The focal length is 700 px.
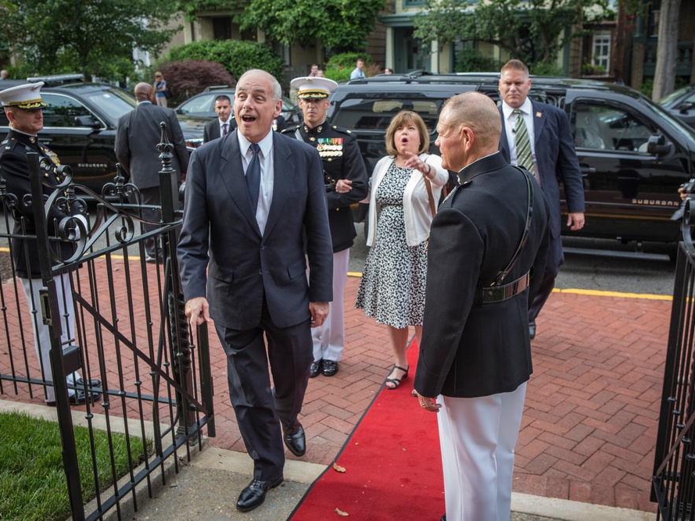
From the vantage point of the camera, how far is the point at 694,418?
8.92ft

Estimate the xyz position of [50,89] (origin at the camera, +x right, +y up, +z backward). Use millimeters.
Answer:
(-4633, 2670, -10954)

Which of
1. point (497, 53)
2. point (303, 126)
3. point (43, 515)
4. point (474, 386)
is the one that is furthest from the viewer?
point (497, 53)

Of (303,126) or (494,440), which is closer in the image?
(494,440)

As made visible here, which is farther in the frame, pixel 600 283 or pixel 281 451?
pixel 600 283

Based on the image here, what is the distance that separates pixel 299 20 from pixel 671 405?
24.4 meters

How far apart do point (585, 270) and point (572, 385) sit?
3.37 meters

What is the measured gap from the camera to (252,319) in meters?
3.55

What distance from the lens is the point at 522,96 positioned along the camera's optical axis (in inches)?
211

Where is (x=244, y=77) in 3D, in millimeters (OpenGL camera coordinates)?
(-525, 930, -3559)

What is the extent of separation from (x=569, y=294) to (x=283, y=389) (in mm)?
4245

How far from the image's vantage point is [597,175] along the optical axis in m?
7.84

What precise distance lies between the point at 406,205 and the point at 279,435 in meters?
1.84

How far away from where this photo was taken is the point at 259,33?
29.7 meters

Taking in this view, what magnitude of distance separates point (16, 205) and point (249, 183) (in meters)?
1.84

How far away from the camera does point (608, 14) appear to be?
2345 centimetres

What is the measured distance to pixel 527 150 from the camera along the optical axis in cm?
541

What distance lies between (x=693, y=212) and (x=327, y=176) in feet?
8.60

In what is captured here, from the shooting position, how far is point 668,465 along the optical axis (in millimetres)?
3194

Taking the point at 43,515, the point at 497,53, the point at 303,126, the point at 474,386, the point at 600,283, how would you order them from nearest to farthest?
the point at 474,386 → the point at 43,515 → the point at 303,126 → the point at 600,283 → the point at 497,53

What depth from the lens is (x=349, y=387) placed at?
5.07 meters

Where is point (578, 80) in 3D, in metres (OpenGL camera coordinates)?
(2.85, 2.23, -8.59)
